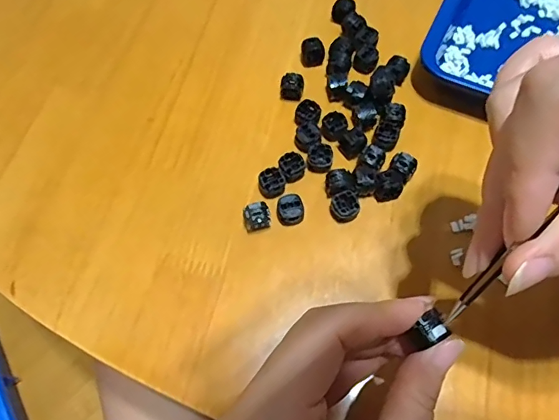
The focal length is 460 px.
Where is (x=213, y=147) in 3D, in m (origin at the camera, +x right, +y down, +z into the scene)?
(-0.043, -0.040, 0.299)

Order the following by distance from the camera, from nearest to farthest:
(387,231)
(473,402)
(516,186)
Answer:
(516,186)
(473,402)
(387,231)

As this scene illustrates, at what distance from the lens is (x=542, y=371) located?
23.9 cm

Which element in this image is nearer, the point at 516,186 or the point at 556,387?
the point at 516,186

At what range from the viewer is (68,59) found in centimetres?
33.4

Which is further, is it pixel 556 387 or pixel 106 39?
pixel 106 39

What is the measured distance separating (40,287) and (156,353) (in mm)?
79

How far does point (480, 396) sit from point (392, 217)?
0.105 meters

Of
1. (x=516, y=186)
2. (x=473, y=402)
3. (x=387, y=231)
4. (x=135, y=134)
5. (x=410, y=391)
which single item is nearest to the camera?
(x=516, y=186)

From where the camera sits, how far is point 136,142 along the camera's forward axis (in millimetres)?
303

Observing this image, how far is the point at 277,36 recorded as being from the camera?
340mm

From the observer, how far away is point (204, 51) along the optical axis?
335 mm

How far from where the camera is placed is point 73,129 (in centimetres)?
30.7

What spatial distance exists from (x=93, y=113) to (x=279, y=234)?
154mm

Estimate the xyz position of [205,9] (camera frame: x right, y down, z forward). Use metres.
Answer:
(-0.056, -0.152, 0.352)

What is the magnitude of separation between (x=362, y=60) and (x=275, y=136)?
8.0cm

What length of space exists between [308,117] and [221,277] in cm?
11.4

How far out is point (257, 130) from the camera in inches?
11.92

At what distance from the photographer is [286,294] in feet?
0.849

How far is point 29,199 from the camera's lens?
0.934 ft

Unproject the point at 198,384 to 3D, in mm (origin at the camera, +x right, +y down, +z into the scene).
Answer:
(-42, 89, 238)

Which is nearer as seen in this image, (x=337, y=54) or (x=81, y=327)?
(x=81, y=327)
